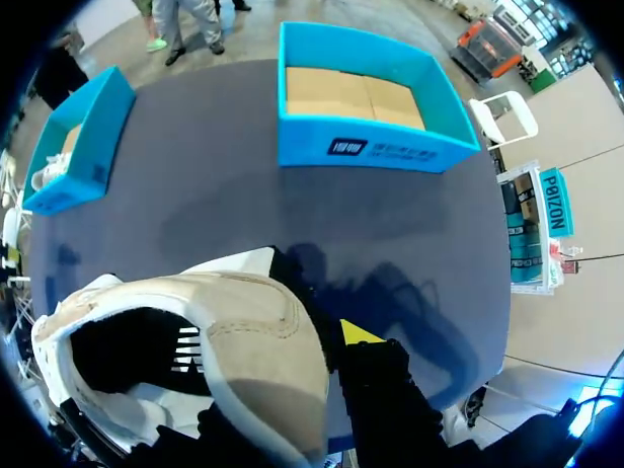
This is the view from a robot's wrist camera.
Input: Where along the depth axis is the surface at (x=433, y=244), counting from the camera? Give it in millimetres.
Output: 399 millimetres.
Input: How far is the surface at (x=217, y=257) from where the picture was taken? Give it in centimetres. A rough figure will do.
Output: 33 centimetres.
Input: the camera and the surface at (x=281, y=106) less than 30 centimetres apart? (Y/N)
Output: Y.
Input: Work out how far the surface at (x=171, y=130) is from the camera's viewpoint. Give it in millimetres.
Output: 343 millimetres.
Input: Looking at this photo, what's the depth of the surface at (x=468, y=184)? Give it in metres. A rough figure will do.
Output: 0.45 metres.
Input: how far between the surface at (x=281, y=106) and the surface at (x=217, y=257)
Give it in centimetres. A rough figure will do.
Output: 25 centimetres.
